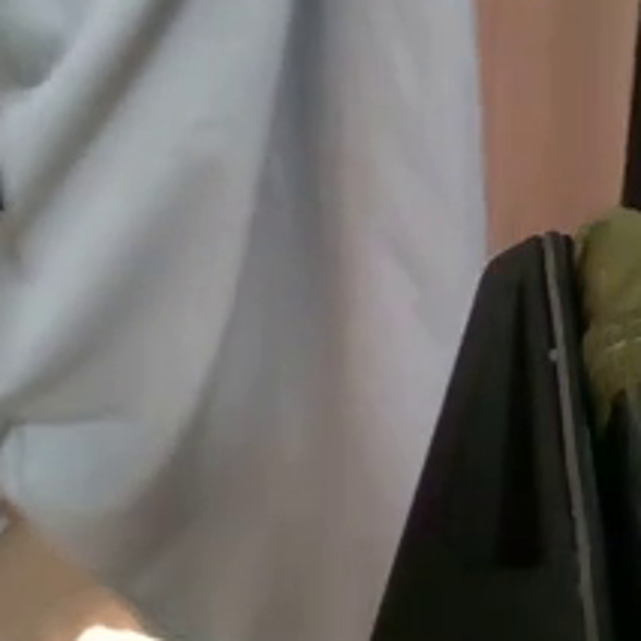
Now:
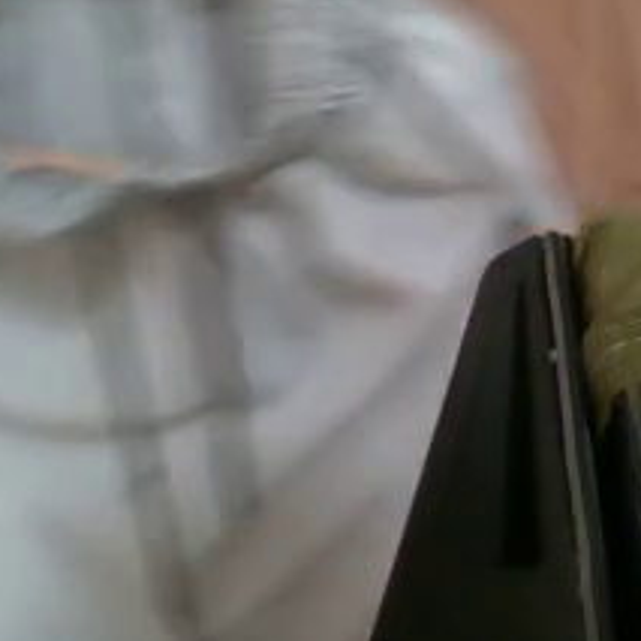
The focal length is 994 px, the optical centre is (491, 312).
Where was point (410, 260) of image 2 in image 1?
out of view
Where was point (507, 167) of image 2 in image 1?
out of view
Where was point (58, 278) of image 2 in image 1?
out of view
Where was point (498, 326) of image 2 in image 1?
on the gripper
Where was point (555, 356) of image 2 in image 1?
on the gripper
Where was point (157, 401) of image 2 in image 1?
out of view
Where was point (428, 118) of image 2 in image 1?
out of view
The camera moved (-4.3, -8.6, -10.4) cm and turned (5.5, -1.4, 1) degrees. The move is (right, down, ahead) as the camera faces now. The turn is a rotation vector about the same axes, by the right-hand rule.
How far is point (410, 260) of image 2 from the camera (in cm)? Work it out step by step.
Same point in image 1: out of view, so can't triangulate
Depth by eye: about 35.0 cm
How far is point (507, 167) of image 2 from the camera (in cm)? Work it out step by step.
Same point in image 1: out of view, so can't triangulate
Depth by eye: about 33.0 cm
